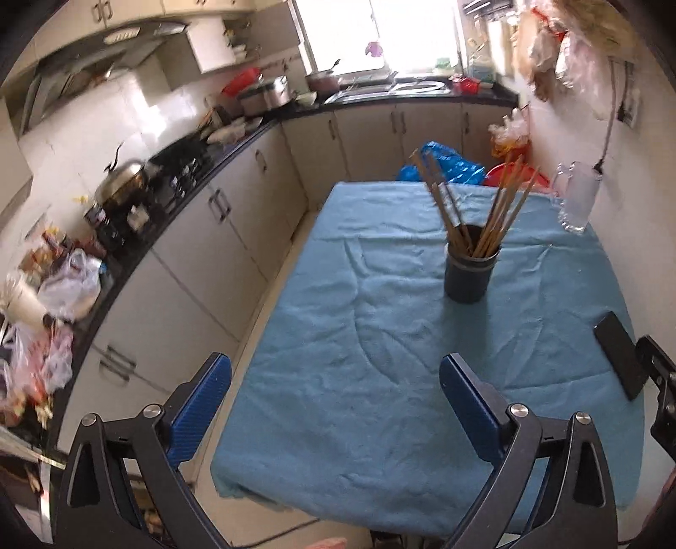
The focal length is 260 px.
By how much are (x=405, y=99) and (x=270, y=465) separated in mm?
1555

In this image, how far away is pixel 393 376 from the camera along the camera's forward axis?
1.092 feet

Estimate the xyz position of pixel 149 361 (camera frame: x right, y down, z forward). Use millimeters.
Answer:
(-662, 285, 716)

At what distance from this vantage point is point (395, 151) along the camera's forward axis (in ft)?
4.552

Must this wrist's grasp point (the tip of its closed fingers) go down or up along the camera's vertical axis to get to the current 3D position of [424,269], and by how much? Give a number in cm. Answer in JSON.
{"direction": "up", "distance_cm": 5.6}

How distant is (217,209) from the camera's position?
102.6 cm

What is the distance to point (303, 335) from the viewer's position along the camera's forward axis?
1.328ft

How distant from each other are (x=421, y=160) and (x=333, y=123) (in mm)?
1312

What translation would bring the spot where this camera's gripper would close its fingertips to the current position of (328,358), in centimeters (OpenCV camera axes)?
(-1.1, 7.8, 24.1)

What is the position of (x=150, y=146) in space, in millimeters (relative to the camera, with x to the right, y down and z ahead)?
(-1048, -764, 1038)

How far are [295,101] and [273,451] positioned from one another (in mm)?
1837

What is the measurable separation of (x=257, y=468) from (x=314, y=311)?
0.877 feet

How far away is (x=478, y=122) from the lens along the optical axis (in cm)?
107.4

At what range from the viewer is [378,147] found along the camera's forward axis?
139.4 centimetres

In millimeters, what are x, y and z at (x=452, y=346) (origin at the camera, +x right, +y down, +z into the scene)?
(167, 94, 338)

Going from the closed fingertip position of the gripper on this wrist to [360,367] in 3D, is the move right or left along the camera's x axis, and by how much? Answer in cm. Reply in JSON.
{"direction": "right", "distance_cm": 3.4}

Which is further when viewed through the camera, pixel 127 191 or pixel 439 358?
pixel 127 191

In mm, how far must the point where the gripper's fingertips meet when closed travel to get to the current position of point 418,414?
234

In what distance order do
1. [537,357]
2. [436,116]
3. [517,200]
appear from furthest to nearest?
[436,116], [517,200], [537,357]

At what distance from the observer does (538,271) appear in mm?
373

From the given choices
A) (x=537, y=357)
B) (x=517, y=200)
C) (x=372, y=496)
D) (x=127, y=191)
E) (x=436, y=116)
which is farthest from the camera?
(x=436, y=116)

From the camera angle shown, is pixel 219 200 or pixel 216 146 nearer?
pixel 219 200

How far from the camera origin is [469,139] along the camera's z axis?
1.174 metres

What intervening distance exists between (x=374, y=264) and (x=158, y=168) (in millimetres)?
1291

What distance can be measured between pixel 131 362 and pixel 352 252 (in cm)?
80.3

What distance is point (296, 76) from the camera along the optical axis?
1505mm

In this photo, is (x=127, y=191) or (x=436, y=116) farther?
(x=436, y=116)
